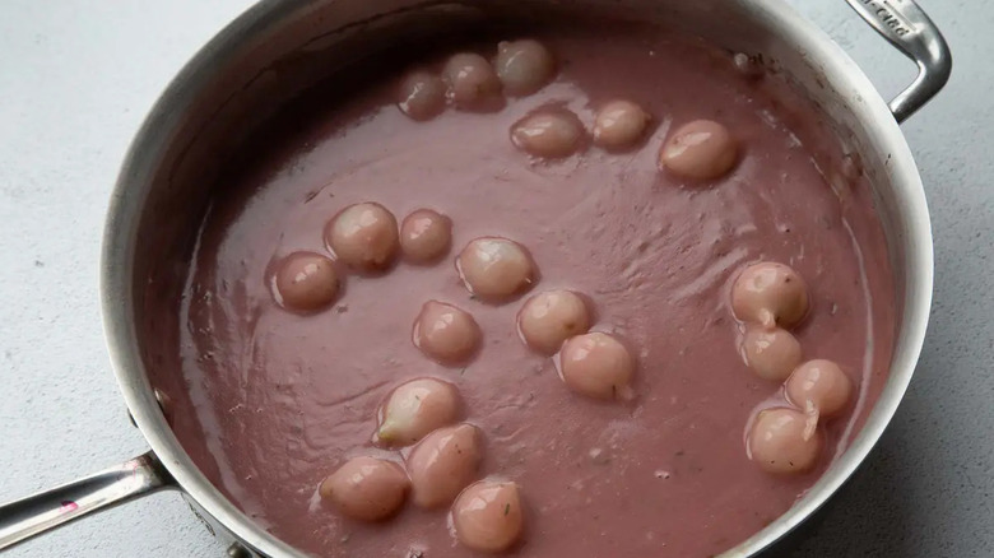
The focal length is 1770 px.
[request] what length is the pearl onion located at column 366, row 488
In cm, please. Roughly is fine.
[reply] 3
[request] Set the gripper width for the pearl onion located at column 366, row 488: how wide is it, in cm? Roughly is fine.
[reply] 2
